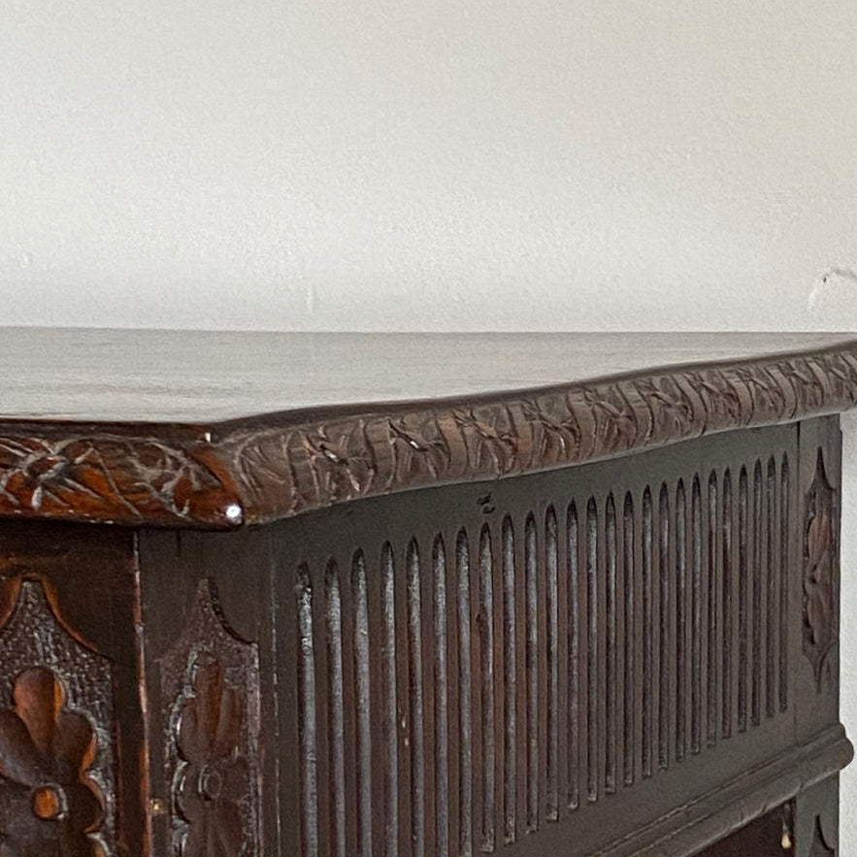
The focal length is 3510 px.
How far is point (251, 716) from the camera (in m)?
1.178
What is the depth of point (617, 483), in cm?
147.9
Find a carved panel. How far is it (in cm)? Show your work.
Position in the image: (525, 672)
Edges: (302, 798), (786, 527)
Span in pixels = sqrt((786 - 302)**2 + (798 - 527)**2) = 555 px
Physical span ~ 22.0 cm
Depth = focal length * physical span / span in pixels = 3510 * 22.0 / 555 = 139.1 cm
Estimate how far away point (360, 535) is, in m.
1.250
